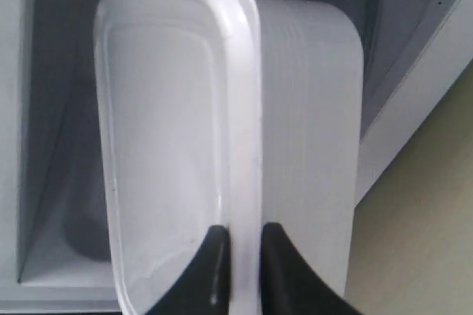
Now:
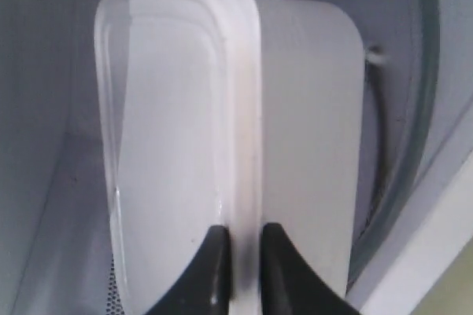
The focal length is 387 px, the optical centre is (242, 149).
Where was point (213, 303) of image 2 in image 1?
on the gripper
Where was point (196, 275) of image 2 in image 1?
on the gripper
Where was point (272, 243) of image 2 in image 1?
on the gripper
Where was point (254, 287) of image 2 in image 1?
moved
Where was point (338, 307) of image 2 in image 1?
on the gripper
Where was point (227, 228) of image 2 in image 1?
moved
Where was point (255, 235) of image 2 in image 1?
moved
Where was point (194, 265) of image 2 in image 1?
on the gripper
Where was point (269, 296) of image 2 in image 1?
on the gripper
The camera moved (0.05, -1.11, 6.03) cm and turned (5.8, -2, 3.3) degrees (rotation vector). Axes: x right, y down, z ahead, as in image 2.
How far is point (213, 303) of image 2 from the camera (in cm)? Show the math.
In image 1: it moves with the camera, so can't triangulate
Estimated depth ~ 8.0 cm
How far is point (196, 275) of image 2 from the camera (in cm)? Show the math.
In image 1: it moves with the camera, so can't triangulate
Estimated depth ~ 8.6 cm
